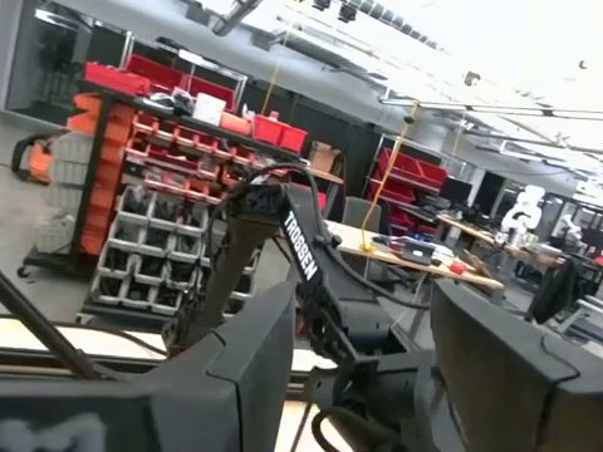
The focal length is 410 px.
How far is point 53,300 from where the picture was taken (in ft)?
7.44

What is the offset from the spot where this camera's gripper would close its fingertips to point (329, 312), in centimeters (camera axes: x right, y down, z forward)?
(1.0, 5.9, 26.1)

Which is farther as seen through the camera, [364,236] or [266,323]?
[364,236]

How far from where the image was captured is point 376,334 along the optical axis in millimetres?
370

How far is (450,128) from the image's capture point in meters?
5.25

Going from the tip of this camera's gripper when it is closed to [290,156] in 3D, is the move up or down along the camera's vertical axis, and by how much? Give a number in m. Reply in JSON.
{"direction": "up", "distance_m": 0.411}

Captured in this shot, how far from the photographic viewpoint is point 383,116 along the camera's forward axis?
5.29m

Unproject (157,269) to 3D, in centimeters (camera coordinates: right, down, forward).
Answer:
(-78.6, 23.8, 226.9)

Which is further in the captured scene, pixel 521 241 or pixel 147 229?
pixel 521 241

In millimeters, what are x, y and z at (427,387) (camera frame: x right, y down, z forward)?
(91, 117, 288)

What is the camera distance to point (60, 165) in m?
2.38

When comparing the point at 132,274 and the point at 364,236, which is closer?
the point at 132,274

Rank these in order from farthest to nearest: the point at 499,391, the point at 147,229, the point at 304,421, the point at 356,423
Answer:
1. the point at 147,229
2. the point at 304,421
3. the point at 356,423
4. the point at 499,391

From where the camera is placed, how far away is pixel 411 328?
130.27 inches

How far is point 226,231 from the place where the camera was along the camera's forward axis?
57.2cm

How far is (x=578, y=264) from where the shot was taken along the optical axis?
3457 mm

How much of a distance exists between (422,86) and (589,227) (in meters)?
2.64

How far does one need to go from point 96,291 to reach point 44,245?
62.7 cm

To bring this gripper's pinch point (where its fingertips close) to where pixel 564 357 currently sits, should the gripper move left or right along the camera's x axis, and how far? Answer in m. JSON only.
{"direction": "right", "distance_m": 0.026}

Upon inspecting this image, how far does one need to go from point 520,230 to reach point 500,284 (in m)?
0.91

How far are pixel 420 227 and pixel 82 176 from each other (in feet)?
11.71

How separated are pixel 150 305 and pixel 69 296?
47.6cm

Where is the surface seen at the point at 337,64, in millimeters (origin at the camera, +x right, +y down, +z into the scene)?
(459, -2038, 5110)

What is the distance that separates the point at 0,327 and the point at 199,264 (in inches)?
63.00

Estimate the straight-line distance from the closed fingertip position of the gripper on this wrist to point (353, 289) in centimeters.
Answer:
29.8

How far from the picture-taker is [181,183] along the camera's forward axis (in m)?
2.20

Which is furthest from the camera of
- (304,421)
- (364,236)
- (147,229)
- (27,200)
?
(27,200)
